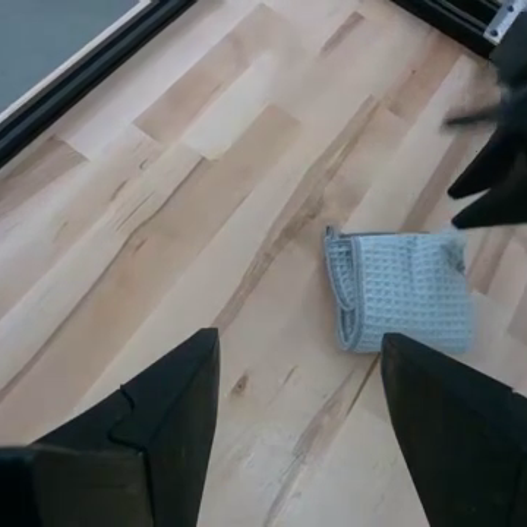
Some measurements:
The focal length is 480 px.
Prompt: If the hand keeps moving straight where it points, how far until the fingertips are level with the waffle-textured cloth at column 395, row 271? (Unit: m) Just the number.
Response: 0.252

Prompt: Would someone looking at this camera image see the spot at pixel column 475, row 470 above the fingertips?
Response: No

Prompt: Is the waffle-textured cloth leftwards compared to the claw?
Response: No

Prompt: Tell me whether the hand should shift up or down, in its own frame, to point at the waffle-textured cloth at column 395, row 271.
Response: down

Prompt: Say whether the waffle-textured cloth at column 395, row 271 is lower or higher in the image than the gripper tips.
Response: Higher

